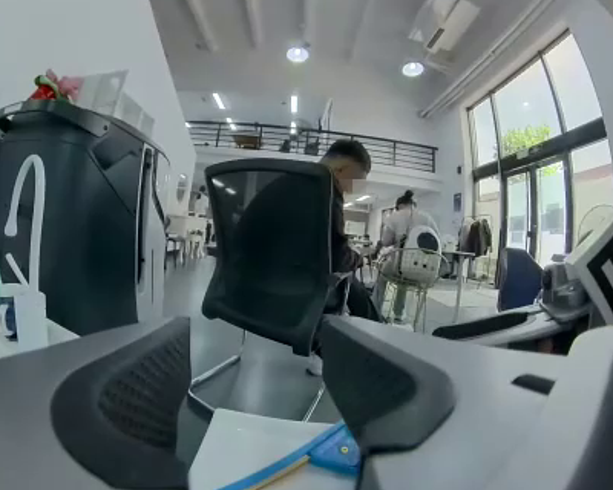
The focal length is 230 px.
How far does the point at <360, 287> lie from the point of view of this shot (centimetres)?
126.3 centimetres
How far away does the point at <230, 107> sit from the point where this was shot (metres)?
5.934 metres
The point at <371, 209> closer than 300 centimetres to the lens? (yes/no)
no
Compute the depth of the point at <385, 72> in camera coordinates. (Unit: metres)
6.174 metres
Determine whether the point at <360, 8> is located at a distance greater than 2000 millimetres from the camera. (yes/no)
yes
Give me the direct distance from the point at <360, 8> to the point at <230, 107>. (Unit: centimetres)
458.3 centimetres
